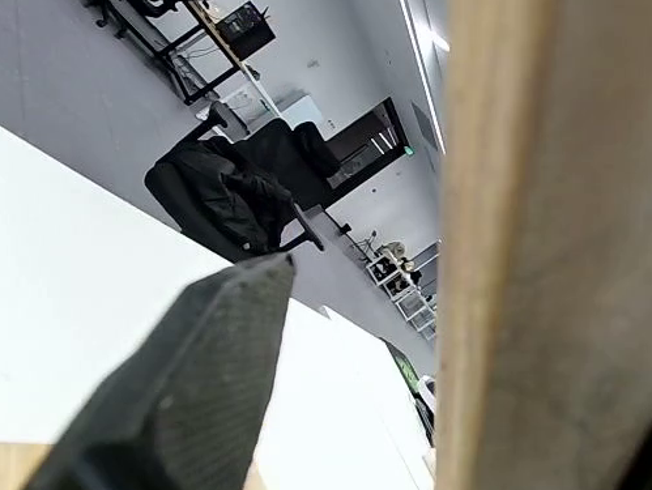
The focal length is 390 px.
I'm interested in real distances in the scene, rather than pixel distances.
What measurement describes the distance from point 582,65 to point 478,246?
0.021 metres

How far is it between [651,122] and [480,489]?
0.182 ft

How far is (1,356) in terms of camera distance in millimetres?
280

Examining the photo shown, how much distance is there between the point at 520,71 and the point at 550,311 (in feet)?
0.088

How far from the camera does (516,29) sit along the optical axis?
0.115 feet

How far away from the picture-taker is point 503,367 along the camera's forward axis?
4.8cm

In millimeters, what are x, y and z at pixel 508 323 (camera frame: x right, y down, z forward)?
(22, 9, 45)

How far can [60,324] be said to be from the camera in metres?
0.338

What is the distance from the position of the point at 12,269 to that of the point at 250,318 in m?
0.337

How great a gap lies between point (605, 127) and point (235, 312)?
0.194ft

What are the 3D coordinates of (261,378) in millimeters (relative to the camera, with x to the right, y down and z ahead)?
(-12, 26, 79)

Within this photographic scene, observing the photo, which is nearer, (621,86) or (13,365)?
(621,86)

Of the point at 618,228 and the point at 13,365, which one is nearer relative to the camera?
the point at 618,228

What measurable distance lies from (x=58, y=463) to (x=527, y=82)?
0.065 metres

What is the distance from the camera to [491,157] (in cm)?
4.1

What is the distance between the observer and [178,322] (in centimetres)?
6.5

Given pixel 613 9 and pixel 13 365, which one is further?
pixel 13 365

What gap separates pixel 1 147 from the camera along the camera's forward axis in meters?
0.401

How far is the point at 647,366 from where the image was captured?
43mm

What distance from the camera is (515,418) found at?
0.166 ft

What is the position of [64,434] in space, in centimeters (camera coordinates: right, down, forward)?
(-3.1, 2.3, 5.2)
